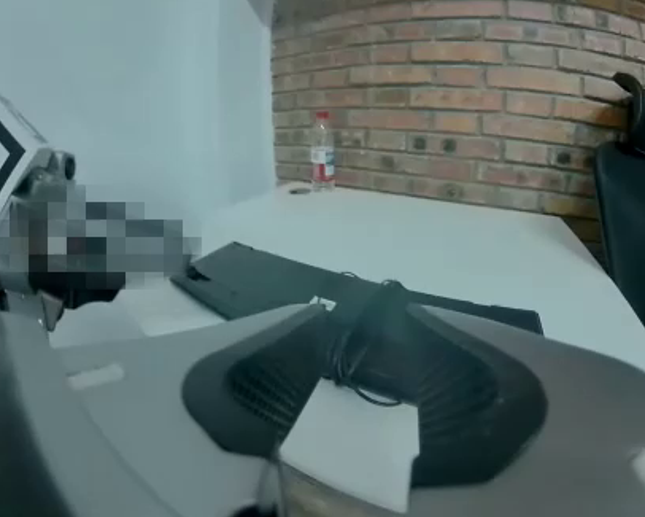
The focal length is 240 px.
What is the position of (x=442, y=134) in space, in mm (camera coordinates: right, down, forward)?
(290, -294, 483)

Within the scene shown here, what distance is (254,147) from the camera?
0.73m

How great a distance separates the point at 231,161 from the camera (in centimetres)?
69.2

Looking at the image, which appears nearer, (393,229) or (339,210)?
(393,229)

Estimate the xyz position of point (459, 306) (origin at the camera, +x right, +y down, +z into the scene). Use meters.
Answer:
(0.132, 0.053, 0.219)

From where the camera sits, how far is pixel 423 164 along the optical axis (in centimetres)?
54.6

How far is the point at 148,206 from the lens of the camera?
623mm

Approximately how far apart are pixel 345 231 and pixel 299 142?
1.413 ft

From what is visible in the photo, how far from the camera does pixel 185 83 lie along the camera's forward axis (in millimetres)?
504

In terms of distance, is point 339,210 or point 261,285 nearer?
point 261,285

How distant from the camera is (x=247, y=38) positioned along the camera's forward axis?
542mm

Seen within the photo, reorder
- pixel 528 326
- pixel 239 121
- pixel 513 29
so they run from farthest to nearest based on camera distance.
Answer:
pixel 239 121 > pixel 513 29 > pixel 528 326

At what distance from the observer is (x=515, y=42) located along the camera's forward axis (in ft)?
0.92

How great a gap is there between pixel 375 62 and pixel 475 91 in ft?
0.90

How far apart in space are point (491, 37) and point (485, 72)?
0.09 metres

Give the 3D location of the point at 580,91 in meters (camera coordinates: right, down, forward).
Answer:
(0.566, -0.330, 0.255)

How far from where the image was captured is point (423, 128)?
500mm

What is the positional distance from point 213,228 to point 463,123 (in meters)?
0.62

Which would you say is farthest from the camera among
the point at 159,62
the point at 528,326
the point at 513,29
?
the point at 159,62

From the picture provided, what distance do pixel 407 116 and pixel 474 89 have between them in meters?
0.18

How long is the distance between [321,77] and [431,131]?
364mm

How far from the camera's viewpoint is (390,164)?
59.4 cm

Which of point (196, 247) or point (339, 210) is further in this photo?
point (339, 210)
